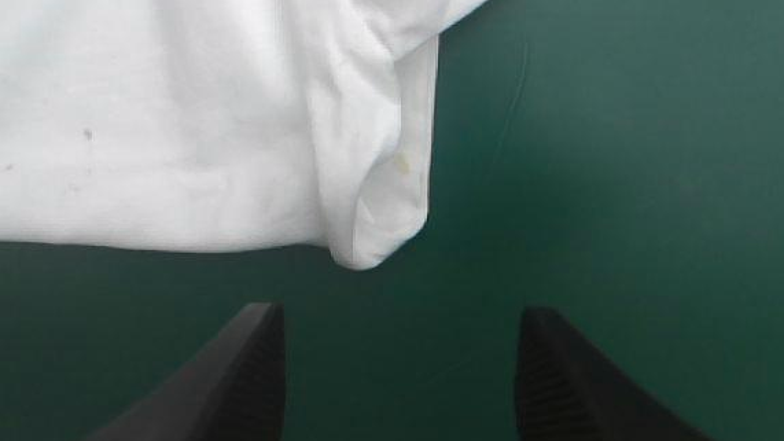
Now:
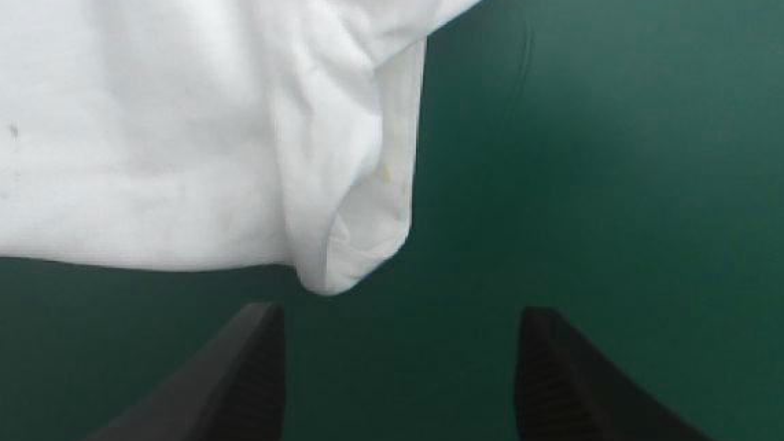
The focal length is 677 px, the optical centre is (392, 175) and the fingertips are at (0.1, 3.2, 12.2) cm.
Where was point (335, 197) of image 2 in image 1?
[362, 169]
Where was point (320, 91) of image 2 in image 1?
[349, 80]
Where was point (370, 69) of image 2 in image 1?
[390, 61]
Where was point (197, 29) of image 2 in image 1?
[246, 39]
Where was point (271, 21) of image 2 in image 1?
[308, 26]
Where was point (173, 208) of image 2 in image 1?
[221, 196]
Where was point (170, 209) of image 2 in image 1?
[219, 197]
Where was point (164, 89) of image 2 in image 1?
[216, 93]
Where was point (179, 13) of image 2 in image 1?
[231, 26]
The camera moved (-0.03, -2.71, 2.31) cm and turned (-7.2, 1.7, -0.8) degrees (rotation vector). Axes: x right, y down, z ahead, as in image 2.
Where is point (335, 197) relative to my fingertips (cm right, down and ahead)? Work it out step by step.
In image 1: (362, 169)
Lens distortion: small
Corrected for the turn = (362, 169) rotated by (7.2, -1.7, 0.8) degrees = (342, 83)
Shift in y = 83 − 197 = -114 px
Pixels from centre = 83 − 175 = -92 px
Depth = (focal length × move down − pixels from centre × move ahead) ÷ shift = (677 × (-2.71) − (-92) × 2.31) ÷ (-114) = (-1834.67 − (-212.52)) ÷ (-114) = -1622.15 ÷ (-114) = 14.2 cm
Right of the camera = (x − centre x) × depth ÷ focal length = (335 − 392) × 14.2 ÷ 677 = -1.2 cm
Down from the camera = (y − centre y) × depth ÷ focal length = (197 − 175) × 14.2 ÷ 677 = 0.5 cm
From the fingertips = (right, down, depth) − fingertips = (-1.2, 0.5, 14.2) − (0.1, 3.2, 12.2) = (-1.3, -2.7, 2.0) cm
Between the fingers? no
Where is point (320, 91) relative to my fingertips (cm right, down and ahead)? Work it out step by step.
In image 1: (349, 80)
Lens distortion: small
Corrected for the turn = (349, 80) rotated by (7.2, -1.7, 0.8) degrees = (329, -10)
Shift in y = -10 − 91 = -101 px
Pixels from centre = -10 − 175 = -185 px
Depth = (focal length × move down − pixels from centre × move ahead) ÷ shift = (677 × (-2.71) − (-185) × 2.31) ÷ (-101) = (-1834.67 − (-427.35)) ÷ (-101) = -1407.32 ÷ (-101) = 13.9 cm
Right of the camera = (x − centre x) × depth ÷ focal length = (320 − 392) × 13.9 ÷ 677 = -1.5 cm
Down from the camera = (y − centre y) × depth ÷ focal length = (91 − 175) × 13.9 ÷ 677 = -1.7 cm
From the fingertips = (right, down, depth) − fingertips = (-1.5, -1.7, 13.9) − (0.1, 3.2, 12.2) = (-1.6, -4.9, 1.7) cm
Between the fingers? no
